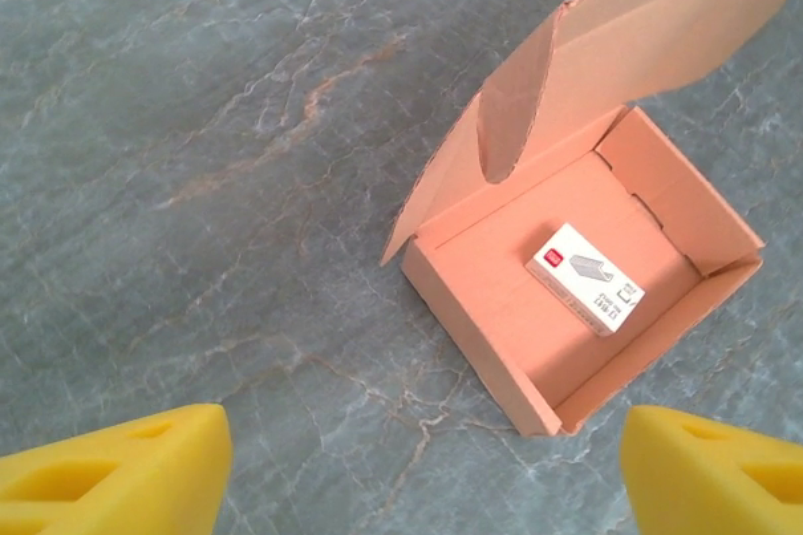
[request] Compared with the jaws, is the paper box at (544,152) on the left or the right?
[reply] Right.
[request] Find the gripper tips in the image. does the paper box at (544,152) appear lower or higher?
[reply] Higher.
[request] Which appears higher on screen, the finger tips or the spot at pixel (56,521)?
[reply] The finger tips.
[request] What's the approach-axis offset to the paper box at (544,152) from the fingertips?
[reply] 19.0 centimeters.
